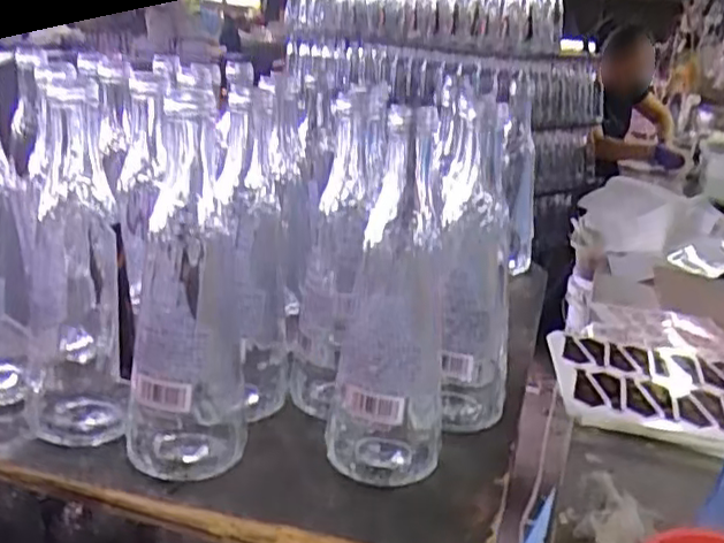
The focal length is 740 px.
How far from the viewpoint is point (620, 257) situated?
7.860 ft

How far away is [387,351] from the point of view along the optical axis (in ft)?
1.314

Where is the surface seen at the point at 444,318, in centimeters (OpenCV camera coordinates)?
(5.2, 2.9, 46.7)

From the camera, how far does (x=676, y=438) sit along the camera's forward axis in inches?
35.23

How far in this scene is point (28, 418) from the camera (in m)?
0.451

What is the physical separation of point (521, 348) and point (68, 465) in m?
0.379

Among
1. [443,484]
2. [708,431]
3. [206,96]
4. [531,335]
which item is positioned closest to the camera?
[206,96]

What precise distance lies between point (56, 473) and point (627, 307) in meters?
1.250

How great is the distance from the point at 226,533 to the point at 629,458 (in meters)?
0.638

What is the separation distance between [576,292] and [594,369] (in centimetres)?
139.8

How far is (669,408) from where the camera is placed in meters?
0.953

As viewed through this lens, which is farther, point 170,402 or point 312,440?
point 312,440

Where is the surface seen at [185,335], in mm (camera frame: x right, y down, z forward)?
(-92, 33, 387)

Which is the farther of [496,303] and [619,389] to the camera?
[619,389]

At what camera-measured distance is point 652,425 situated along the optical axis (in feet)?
2.996

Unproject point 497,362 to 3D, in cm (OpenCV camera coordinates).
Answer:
(9.3, 6.3, 50.8)

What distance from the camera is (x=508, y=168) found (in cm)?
96.6

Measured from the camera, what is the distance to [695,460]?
0.885m

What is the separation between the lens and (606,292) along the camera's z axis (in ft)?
5.182

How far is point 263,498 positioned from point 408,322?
126mm

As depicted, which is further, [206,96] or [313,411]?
[313,411]

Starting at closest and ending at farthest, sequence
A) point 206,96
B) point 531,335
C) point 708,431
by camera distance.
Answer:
point 206,96
point 531,335
point 708,431

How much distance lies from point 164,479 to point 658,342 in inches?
41.73
